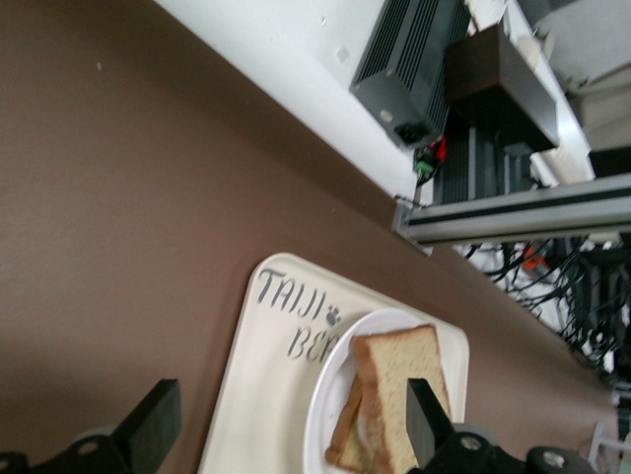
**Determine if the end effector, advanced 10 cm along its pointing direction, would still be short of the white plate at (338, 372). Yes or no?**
yes

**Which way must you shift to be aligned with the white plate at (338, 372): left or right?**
right

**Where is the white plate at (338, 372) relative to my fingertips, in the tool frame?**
right 2.9 cm, then down 8.6 cm, then forward 20.7 cm

